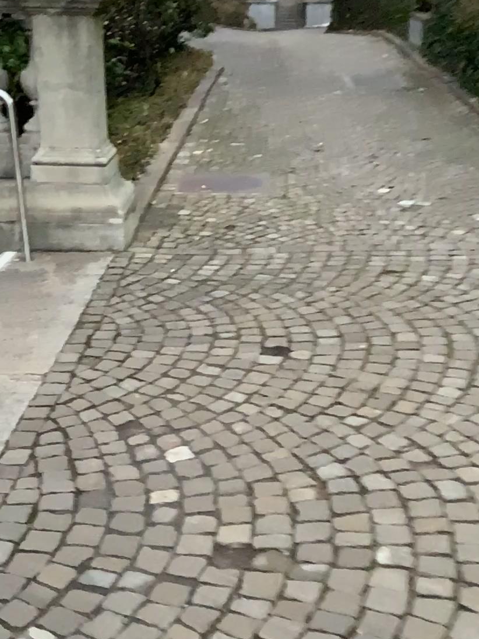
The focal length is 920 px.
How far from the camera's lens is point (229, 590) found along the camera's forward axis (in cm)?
239

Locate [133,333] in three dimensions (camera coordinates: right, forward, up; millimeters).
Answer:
(-469, 4087, -61)

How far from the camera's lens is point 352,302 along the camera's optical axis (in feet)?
14.5

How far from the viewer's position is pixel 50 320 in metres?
4.22

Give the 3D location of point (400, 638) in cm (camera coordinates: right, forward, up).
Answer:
(38, 219, -76)

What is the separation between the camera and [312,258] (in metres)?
4.99

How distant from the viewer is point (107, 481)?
2926mm

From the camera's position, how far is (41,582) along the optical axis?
8.00ft

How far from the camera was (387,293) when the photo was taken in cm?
451

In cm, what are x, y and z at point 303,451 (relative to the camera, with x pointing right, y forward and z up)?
(22, 309, -44)

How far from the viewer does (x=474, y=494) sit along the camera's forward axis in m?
2.79

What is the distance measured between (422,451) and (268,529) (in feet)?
2.23

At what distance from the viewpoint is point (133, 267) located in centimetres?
490
